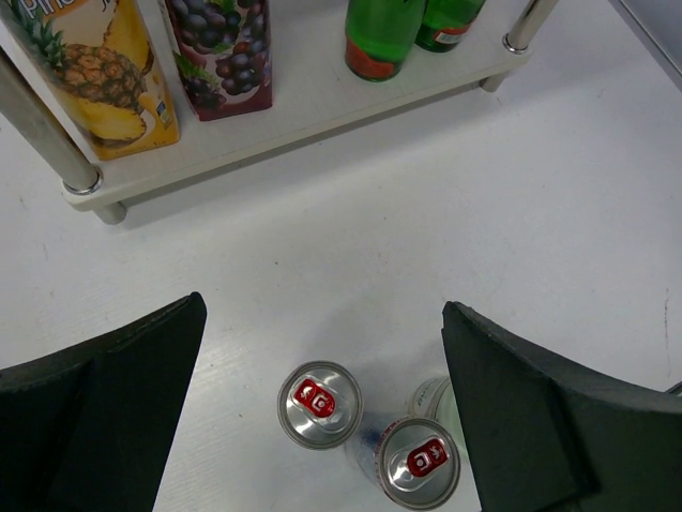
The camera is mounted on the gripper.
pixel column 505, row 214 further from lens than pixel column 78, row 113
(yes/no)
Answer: Yes
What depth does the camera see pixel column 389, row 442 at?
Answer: 25cm
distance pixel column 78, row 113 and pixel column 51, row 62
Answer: 5cm
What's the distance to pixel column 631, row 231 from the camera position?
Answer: 48cm
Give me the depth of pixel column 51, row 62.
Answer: 25cm
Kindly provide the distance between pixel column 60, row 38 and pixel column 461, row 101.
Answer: 41cm
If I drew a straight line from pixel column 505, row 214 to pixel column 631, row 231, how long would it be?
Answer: 16cm
